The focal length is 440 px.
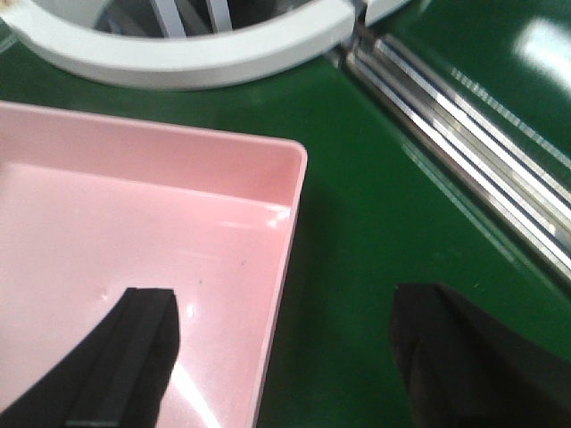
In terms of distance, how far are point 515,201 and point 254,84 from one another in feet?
0.917

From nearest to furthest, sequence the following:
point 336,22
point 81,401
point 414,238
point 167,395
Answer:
point 81,401, point 167,395, point 414,238, point 336,22

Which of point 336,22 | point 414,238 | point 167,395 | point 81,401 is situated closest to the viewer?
point 81,401

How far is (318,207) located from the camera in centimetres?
40.9

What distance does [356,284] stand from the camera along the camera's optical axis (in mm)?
375

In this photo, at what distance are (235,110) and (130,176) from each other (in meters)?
0.125

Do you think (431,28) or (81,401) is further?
(431,28)

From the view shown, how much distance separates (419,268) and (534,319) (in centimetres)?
9.6

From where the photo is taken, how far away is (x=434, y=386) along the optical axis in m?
0.082

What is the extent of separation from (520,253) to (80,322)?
1.226 feet

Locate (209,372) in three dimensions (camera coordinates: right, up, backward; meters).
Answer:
(-0.057, -0.132, -0.340)

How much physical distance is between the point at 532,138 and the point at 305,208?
0.762 feet

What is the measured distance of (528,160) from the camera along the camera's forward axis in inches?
16.63

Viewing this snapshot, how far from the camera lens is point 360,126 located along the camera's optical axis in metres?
0.447

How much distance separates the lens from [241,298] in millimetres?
363

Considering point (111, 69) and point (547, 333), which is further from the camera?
point (111, 69)

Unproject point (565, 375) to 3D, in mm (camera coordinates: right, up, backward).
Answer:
(44, -28, -70)

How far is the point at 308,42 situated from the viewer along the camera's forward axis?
0.453 m

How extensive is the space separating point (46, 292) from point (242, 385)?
0.185m

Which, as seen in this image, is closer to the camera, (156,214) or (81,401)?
(81,401)

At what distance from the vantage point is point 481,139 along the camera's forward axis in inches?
17.08

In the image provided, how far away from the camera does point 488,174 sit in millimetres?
417

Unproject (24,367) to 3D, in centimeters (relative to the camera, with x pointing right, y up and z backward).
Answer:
(-20.4, -13.3, -35.1)
